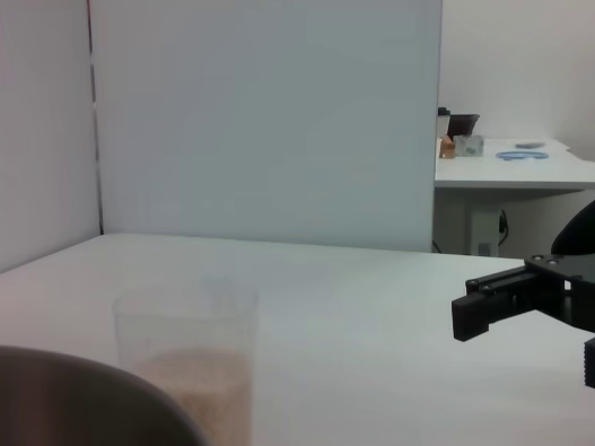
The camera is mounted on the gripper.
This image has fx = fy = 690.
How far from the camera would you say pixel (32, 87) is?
It's about 69.5cm away.
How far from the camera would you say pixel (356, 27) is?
It's about 70.7cm away.
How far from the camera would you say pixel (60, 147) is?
It's about 74.4cm away.
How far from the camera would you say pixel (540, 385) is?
It's about 41.8cm away.
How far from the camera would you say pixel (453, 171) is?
It's about 159.2cm away.
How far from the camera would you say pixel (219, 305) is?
It's about 37.0cm away.
